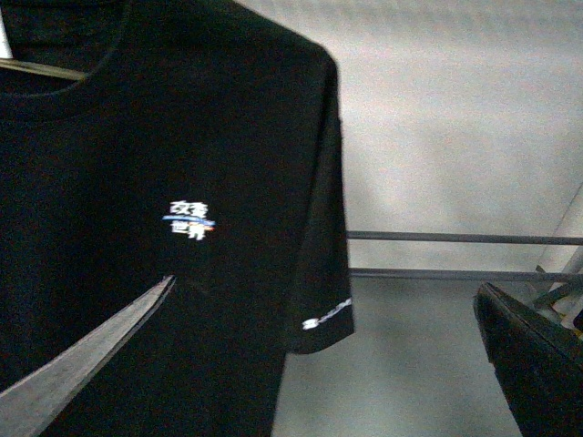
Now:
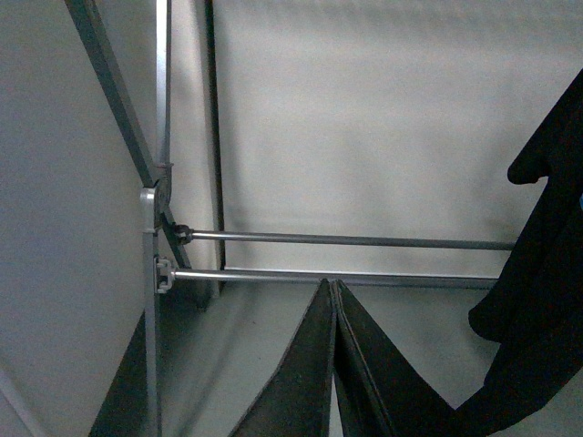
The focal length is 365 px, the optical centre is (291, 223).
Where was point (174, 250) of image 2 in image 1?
hidden
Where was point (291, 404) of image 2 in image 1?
on the gripper
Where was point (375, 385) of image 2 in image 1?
on the gripper
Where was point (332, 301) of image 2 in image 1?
on the gripper
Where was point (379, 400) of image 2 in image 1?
on the gripper
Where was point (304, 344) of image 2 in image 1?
on the gripper
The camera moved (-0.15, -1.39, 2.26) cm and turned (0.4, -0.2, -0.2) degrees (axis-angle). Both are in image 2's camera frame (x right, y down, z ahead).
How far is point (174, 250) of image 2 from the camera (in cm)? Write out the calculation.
In image 1: hidden, so can't triangulate
Depth ≈ 107.1 cm
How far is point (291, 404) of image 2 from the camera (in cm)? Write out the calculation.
In image 1: it moves with the camera, so can't triangulate
Depth ≈ 6.0 cm
